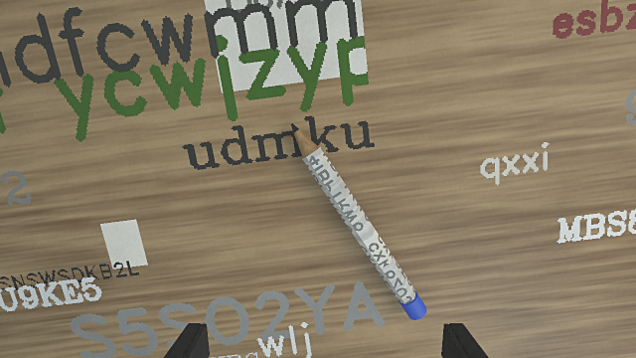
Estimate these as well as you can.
* **the spot at 409,340 minus the pencil at 360,225 depth:** 0.025 m
* **closest to lens, the spot at 628,89 or the spot at 480,342:** The spot at 628,89
* **the spot at 475,324 distance from lens:** 0.177 m
* **distance from the spot at 81,339 to the pencil at 360,225:** 0.168 m
* **d(the spot at 409,340, the spot at 108,171):** 0.184 m
* **the spot at 6,59 z distance from camera:** 0.146 m
